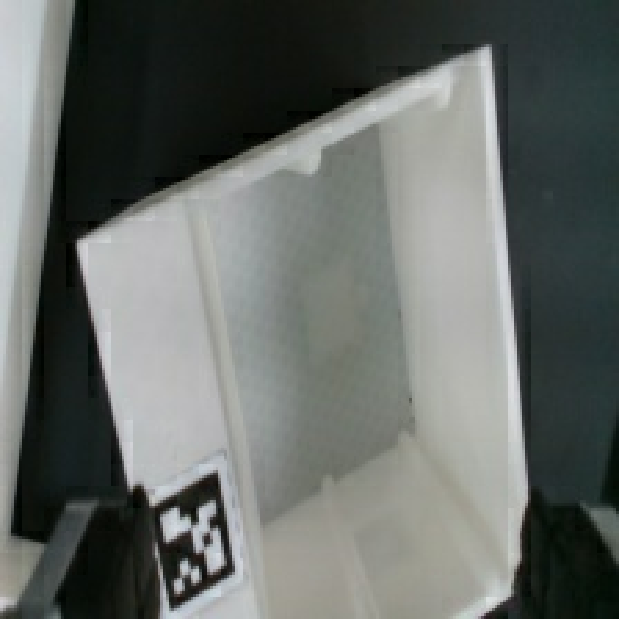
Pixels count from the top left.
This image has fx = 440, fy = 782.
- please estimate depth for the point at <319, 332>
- approx. 23.2 centimeters
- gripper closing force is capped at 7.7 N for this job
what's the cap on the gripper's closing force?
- The gripper's closing force is capped at 7.7 N.
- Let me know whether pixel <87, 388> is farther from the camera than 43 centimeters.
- no
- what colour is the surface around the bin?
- It's a very dark, nearly black colour.
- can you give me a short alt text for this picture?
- An empty white bin with a square marker on its side, seen from above on a dark surface between two gripper fingers.
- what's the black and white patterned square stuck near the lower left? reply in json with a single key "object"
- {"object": "fiducial marker"}
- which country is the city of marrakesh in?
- Marrakesh is in Morocco.
